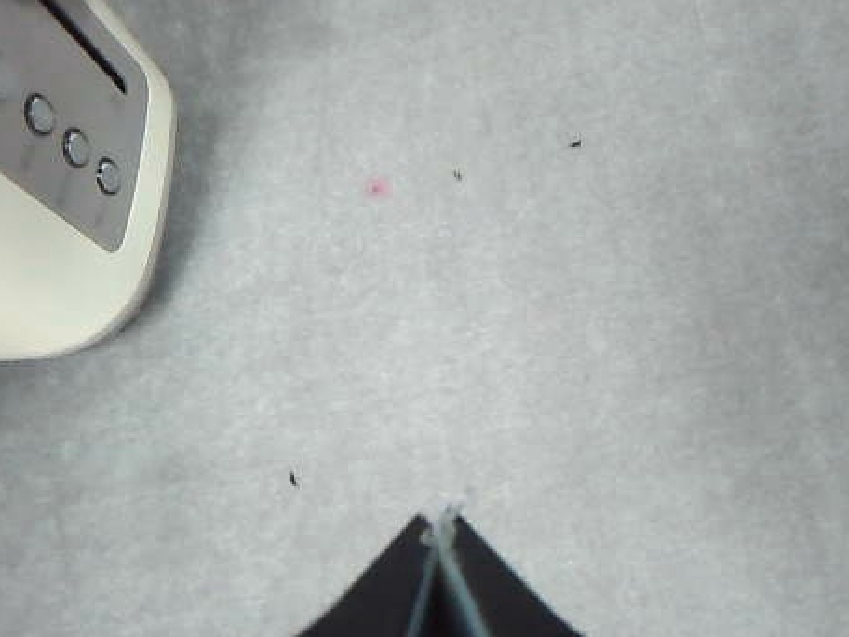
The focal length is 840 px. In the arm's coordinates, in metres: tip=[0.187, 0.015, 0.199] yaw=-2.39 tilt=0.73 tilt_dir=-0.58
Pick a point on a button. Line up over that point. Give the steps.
Button: at (40, 114)
Where the gripper would land: (550, 607)
Gap right in the picture ~ -0.159 m
Gap up in the picture ~ 0.153 m
Picture right, in the arm's axes = (cos(yaw), sin(yaw)) = (cos(-2.39), sin(-2.39)) = (-0.731, -0.683)
Picture up, in the arm's axes = (-sin(yaw), cos(yaw)) = (0.683, -0.731)
Move = gap right * picture right + gap up * picture up = -0.159 * (-0.731, -0.683) + 0.153 * (0.683, -0.731) = (0.221, -0.003) m
Goal = tip + move = (0.187, 0.015) + (0.221, -0.003) = (0.408, 0.012) m
Distance to move = sqrt(0.221**2 + (-0.003)**2) = 0.221 m
Lined up before the move (within 0.02 m)? 0.221 >= 0.02, so no
